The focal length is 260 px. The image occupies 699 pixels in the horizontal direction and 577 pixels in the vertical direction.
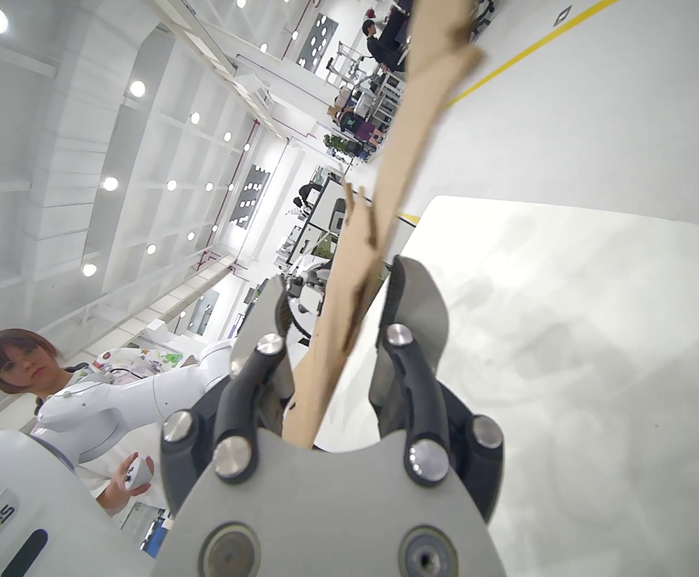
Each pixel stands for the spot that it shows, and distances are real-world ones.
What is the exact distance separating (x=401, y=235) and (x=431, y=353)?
1.459 meters

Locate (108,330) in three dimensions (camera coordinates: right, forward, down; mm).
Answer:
(-4402, 4491, 1162)

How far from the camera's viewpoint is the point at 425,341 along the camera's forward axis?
0.085m

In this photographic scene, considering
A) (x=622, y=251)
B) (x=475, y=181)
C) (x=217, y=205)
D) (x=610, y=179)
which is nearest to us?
(x=622, y=251)

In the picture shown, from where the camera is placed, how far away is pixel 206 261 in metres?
6.366

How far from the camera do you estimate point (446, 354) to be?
0.355 metres

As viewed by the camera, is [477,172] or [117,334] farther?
[117,334]

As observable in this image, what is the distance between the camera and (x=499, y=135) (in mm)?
1609

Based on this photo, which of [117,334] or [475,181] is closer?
[475,181]

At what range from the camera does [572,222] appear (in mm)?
258

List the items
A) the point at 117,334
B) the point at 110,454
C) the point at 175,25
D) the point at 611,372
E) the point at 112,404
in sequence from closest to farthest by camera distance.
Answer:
the point at 611,372 → the point at 112,404 → the point at 110,454 → the point at 175,25 → the point at 117,334

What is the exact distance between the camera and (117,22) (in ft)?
8.588

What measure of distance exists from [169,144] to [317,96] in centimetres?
273.6

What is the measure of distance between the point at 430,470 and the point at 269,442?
36 millimetres

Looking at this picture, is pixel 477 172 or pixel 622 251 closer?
pixel 622 251

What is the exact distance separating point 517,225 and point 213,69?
564.4 cm

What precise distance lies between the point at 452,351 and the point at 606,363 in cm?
17.8

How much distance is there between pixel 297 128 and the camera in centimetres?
578.0

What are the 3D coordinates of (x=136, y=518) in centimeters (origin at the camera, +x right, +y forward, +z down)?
(-288.9, 306.0, 345.9)

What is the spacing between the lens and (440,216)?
53.8 centimetres

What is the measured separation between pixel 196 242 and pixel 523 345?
7194mm

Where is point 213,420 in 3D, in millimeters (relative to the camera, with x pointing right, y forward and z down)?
(-36, 67, 41)

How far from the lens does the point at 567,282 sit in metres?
0.238
